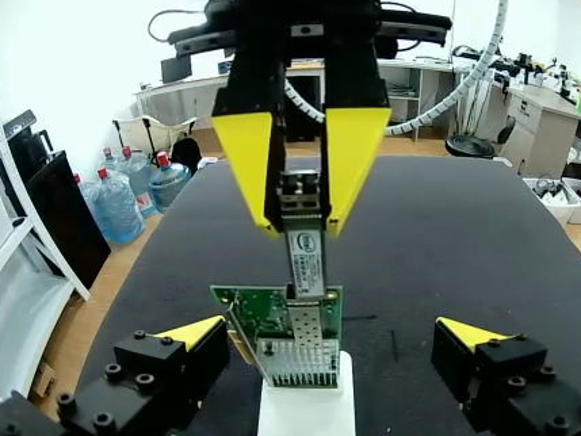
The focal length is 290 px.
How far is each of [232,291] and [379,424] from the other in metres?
0.176

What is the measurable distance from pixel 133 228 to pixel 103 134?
0.932 meters

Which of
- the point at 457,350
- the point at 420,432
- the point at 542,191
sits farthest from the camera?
the point at 542,191

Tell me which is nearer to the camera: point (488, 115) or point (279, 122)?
point (279, 122)

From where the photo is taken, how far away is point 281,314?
0.145 meters

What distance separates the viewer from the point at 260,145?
0.379ft

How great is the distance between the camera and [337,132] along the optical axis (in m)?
0.113

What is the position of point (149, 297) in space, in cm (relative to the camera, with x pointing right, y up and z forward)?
(-18.4, -10.0, 32.6)

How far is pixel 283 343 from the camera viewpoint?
0.159 metres

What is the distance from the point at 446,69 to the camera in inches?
73.38

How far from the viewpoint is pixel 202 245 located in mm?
395

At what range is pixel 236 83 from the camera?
0.413 feet

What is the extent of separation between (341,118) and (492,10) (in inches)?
125.31

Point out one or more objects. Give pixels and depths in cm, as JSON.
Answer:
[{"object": "optical module", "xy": [304, 241], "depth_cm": 11.7}, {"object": "end network card", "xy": [237, 314], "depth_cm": 14.4}, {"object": "metal network port", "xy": [306, 321], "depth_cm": 14.3}]

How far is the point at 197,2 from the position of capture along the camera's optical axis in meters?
2.202

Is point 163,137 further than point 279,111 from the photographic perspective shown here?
Yes

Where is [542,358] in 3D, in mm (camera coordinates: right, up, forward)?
(72, -42, 51)

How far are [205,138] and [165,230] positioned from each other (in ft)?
8.868
